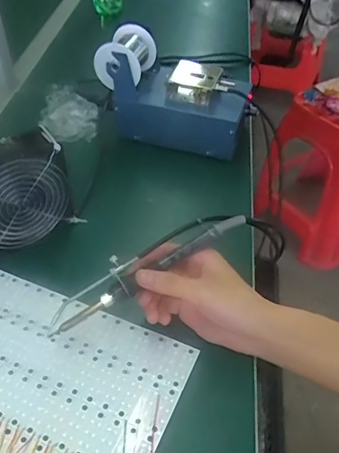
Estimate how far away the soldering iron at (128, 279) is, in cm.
44.3
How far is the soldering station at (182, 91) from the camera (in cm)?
65.1
